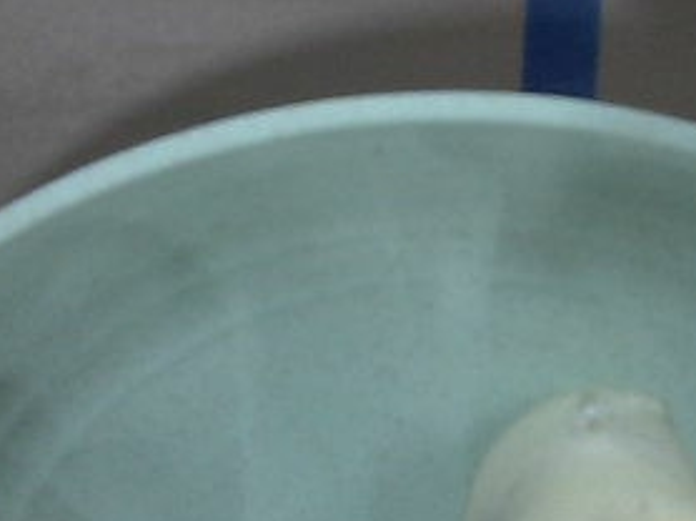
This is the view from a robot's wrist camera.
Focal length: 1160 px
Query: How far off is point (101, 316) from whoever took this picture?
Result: It's 6.2 inches away.
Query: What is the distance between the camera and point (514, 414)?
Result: I'd estimate 6.4 inches.
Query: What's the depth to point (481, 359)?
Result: Close to 6.3 inches.
